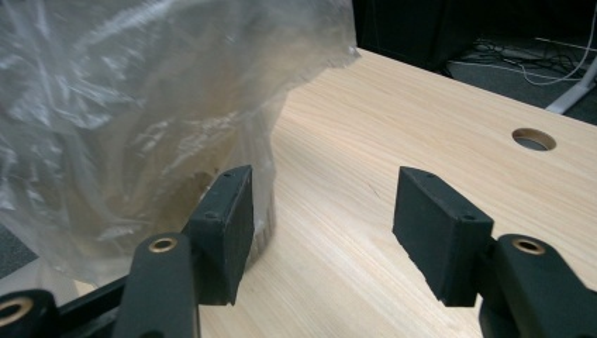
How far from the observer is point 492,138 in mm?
408

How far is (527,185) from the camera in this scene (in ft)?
1.13

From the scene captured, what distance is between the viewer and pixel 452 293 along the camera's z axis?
7.6 cm

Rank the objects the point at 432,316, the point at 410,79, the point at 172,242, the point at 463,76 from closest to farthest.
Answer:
the point at 172,242 < the point at 432,316 < the point at 410,79 < the point at 463,76

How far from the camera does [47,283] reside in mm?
364

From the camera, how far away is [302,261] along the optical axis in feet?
0.96

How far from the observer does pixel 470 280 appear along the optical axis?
7.5 centimetres

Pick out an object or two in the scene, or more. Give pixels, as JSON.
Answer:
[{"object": "bag", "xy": [141, 106]}]

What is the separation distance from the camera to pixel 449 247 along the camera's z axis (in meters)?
0.07

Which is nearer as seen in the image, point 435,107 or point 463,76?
point 435,107

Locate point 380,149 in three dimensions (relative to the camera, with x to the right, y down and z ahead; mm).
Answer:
(109, -25, 403)

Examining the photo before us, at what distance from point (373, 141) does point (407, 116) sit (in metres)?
0.08

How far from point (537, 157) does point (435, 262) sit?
39.6 cm

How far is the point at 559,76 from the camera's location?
5.590 feet

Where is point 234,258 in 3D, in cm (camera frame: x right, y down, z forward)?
(-1.7, 2.3, 8.0)

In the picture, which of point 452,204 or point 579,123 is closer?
point 452,204

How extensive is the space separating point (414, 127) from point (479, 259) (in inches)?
15.40

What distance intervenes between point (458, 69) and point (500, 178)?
5.769 ft
